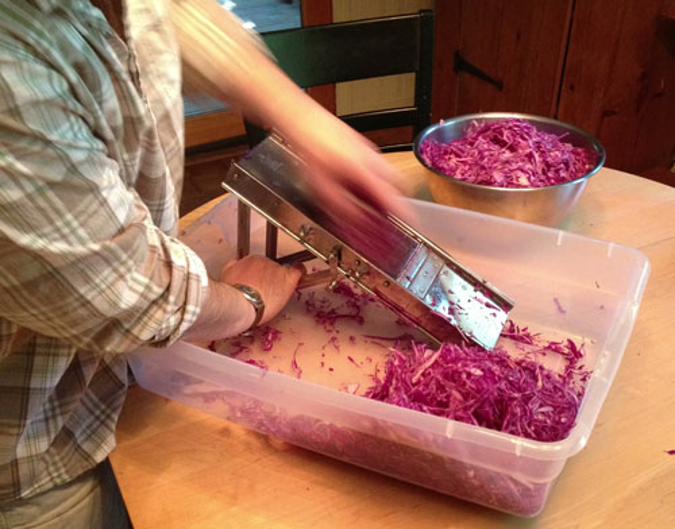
**For real, which is bigger: the mandoline slicer at (x=366, y=253) or the bowl rim at (x=509, y=116)?**
It's the mandoline slicer.

**Estimate how far the wristwatch at (x=253, y=301) lies from the bowl rim at (x=509, y=116) in the physical scene.**
About 513 mm apart.

**Find the distance between the cabbage shred pile at (x=486, y=389) and the mandoline slicer at (x=366, y=253).**
That's roughly 204 mm.

